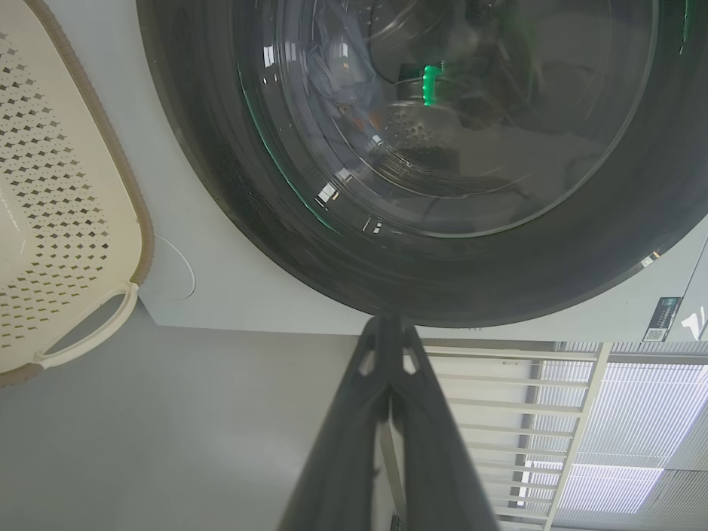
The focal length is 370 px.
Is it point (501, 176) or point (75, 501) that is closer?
point (501, 176)

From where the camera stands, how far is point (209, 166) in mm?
346

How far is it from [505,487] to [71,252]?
1.919m

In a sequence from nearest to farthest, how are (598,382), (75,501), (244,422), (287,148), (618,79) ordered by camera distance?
(618,79) → (287,148) → (75,501) → (244,422) → (598,382)

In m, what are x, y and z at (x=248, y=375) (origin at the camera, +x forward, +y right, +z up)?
(0.804, -0.216, -0.230)

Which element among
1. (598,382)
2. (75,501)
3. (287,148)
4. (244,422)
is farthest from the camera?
(598,382)

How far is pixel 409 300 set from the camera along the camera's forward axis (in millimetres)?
382

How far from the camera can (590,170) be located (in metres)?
0.298

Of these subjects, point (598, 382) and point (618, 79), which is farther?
point (598, 382)

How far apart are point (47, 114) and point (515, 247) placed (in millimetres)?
456

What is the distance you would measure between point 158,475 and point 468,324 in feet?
1.683

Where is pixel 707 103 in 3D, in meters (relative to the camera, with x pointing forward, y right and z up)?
(0.228, 0.254, 0.117)

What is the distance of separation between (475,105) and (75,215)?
16.71 inches

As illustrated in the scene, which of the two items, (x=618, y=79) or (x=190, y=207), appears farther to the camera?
(x=190, y=207)

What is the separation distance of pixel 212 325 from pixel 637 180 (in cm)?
51.6

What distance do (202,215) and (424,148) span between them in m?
0.252

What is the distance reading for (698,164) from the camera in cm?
24.3

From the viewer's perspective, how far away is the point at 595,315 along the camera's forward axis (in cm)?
36.1

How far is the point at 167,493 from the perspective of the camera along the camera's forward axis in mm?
589

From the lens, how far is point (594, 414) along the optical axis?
4.172ft

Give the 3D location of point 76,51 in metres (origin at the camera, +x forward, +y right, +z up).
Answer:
(0.348, -0.250, 0.194)

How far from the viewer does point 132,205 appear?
0.407m

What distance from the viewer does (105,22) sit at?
0.329m
